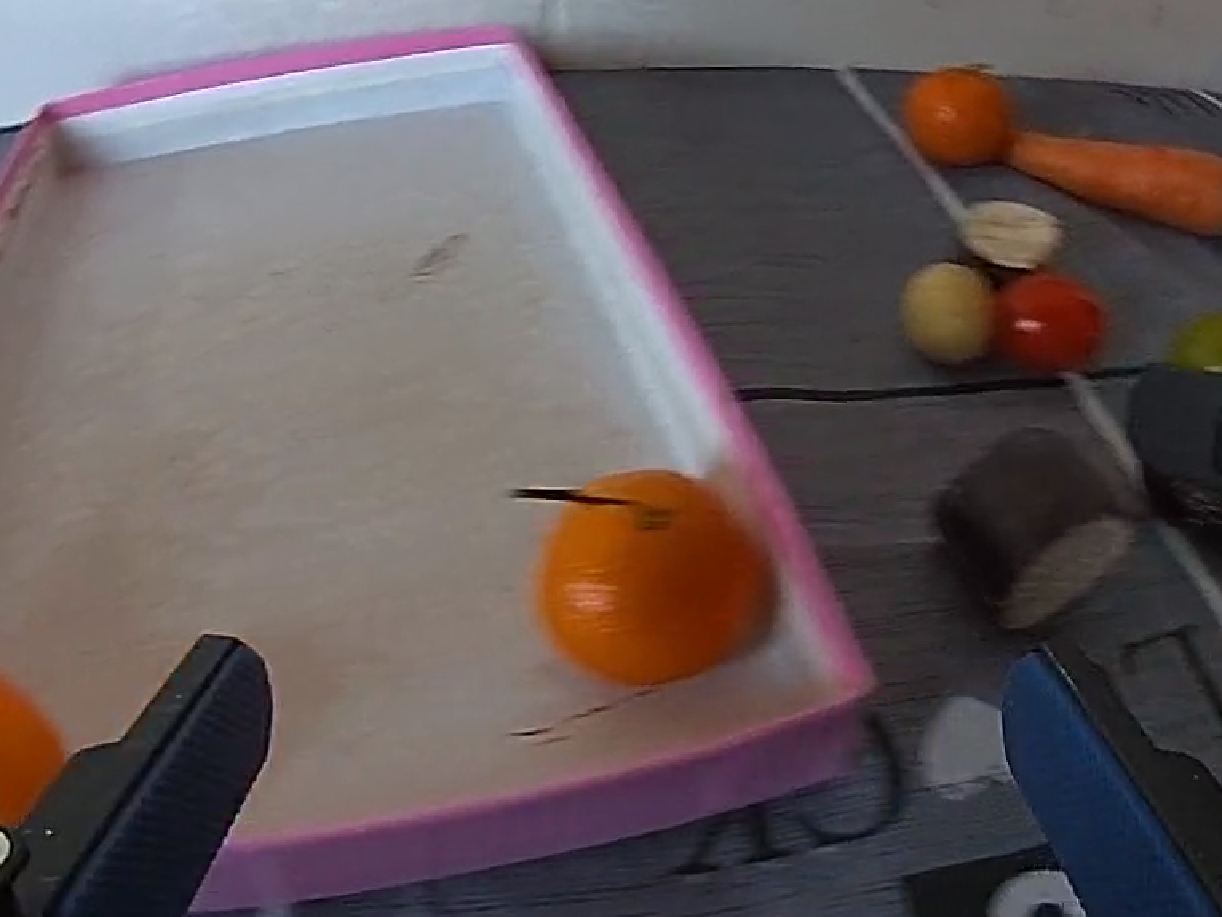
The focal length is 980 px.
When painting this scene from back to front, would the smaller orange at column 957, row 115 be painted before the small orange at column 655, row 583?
yes
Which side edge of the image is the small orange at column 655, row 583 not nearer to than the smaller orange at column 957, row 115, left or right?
right
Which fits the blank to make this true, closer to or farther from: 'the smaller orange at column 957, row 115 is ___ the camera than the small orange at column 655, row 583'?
farther from
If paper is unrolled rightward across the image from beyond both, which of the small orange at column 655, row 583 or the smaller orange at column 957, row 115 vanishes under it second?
the smaller orange
